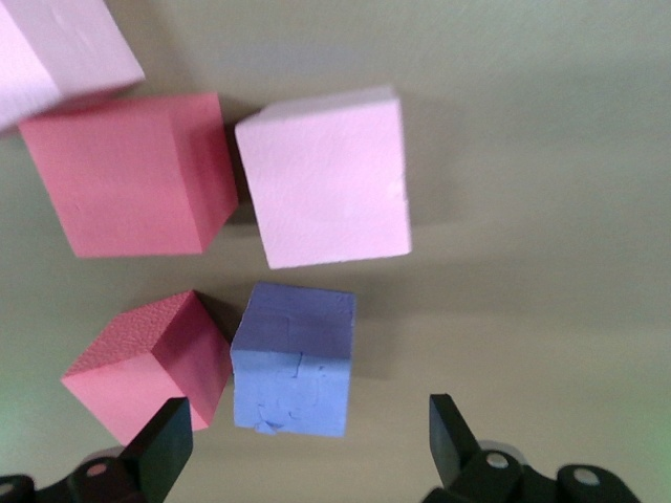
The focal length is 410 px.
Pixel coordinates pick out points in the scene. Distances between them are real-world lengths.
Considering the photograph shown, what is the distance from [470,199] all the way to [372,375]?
137 millimetres

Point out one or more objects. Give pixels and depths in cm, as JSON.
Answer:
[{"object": "purple cube", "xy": [291, 359], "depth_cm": 20.0}]

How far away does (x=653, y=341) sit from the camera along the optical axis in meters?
0.252

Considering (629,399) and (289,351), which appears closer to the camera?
(289,351)

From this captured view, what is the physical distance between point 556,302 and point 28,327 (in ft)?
1.147

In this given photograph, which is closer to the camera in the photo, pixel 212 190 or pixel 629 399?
pixel 212 190

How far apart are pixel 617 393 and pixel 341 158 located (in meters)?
0.262

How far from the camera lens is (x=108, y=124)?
0.486ft

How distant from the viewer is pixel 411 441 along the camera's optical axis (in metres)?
0.308

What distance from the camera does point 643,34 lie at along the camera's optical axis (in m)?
0.177

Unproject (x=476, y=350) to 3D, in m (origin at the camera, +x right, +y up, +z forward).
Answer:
(0.090, -0.063, 0.264)

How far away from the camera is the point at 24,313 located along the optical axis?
0.274 metres

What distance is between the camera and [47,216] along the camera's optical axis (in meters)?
0.238

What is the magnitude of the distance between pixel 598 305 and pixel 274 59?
0.754 ft

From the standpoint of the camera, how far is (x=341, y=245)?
0.164 metres

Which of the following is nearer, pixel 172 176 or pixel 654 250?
pixel 172 176

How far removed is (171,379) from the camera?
212mm

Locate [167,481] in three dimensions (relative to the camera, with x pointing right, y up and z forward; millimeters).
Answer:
(-54, -73, 128)
